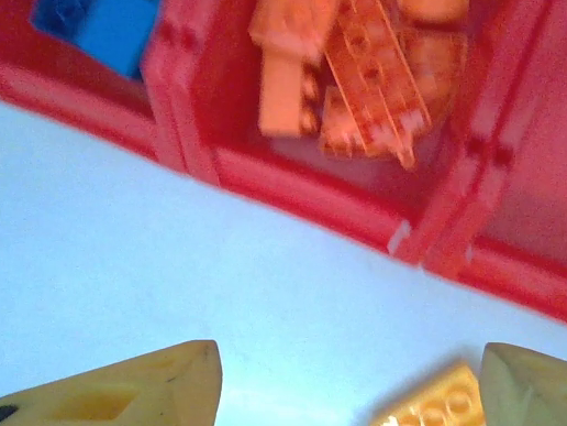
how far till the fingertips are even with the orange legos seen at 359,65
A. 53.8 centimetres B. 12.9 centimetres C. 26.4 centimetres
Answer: B. 12.9 centimetres
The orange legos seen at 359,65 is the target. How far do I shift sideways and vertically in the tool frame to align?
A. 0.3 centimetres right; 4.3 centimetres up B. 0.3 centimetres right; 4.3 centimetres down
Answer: A. 0.3 centimetres right; 4.3 centimetres up
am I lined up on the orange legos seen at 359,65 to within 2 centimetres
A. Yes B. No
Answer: B. No
